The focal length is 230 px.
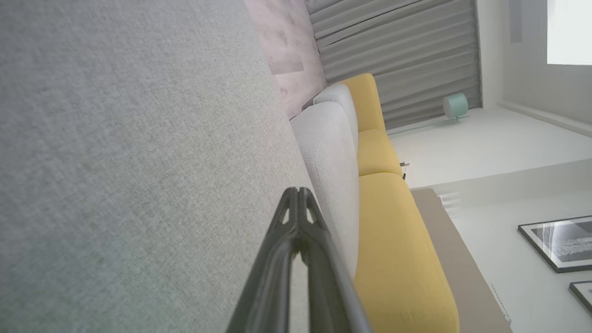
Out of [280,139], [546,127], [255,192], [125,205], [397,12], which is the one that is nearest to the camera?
[125,205]

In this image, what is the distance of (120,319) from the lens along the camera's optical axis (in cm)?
10.0

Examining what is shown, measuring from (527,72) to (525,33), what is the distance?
0.419m

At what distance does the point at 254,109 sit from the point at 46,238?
8.53 inches

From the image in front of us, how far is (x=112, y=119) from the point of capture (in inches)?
4.50

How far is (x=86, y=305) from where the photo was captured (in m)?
0.090

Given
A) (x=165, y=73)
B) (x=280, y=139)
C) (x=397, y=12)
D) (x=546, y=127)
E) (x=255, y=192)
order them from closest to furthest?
(x=165, y=73) < (x=255, y=192) < (x=280, y=139) < (x=546, y=127) < (x=397, y=12)

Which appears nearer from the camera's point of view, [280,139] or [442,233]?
[280,139]

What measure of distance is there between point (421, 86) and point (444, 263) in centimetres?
274.3

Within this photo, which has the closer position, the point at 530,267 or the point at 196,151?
the point at 196,151

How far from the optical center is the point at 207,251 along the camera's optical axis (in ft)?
0.507

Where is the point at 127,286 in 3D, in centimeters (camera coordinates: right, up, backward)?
(-8.1, -5.3, -10.5)

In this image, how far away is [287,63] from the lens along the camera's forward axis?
1691 mm

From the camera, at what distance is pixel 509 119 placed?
244.9 cm

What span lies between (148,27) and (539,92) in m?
3.548

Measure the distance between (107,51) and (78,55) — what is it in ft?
0.055

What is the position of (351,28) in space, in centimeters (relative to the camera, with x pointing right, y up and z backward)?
(74.2, 198.5, -297.8)

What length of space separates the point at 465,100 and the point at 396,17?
1.357 metres

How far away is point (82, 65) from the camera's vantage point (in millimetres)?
105

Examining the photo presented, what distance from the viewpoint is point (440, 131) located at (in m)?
2.755

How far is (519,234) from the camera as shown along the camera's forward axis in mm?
1453

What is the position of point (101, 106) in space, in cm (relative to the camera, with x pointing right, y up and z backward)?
(-9.8, 3.5, -11.0)

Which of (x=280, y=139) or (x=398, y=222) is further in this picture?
(x=398, y=222)
